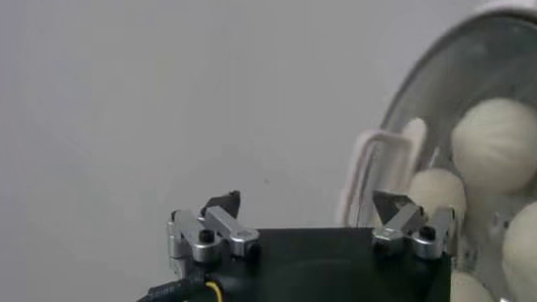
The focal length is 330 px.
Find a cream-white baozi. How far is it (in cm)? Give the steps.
Position in the image: (501, 131)
Opposite edges: (487, 188), (508, 99)
Size in the image = √((508 - 487)² + (188 - 99)²) = 91 px
Real size ≈ 7.4 cm
Distance from the camera = focal length · real size / size in the image = 330 · 7.4 / 91 = 26.8 cm
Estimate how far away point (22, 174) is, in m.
0.540
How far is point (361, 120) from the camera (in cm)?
58.2
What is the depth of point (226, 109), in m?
0.562
